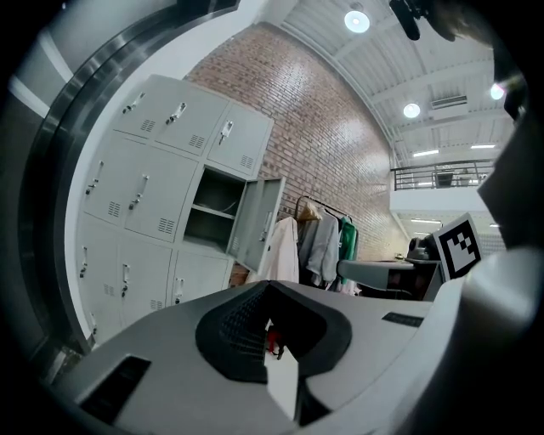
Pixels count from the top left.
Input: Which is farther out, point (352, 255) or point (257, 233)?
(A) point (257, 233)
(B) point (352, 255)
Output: B
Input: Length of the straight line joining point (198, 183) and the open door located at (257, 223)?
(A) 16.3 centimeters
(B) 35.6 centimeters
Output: B
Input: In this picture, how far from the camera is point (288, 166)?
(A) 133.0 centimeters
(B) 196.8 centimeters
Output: A
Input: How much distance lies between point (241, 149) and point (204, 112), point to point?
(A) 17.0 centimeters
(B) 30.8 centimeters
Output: B
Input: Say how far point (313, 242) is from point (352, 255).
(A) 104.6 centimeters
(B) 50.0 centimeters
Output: B
